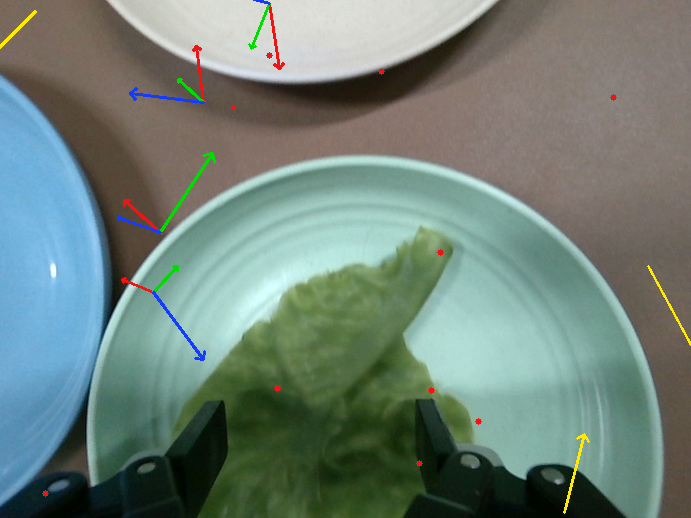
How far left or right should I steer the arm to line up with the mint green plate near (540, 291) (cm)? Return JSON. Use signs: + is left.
{"left_cm": -8.0}

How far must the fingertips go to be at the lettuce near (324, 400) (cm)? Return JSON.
{"estimate_cm": 1.8}

